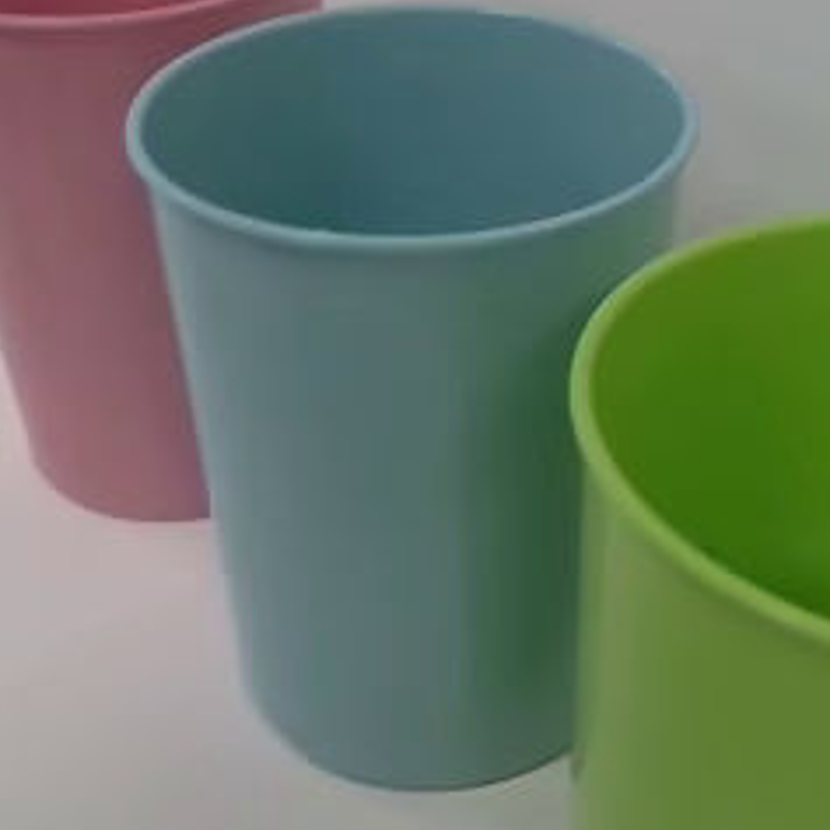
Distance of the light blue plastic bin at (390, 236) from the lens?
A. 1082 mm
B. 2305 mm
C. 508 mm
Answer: C
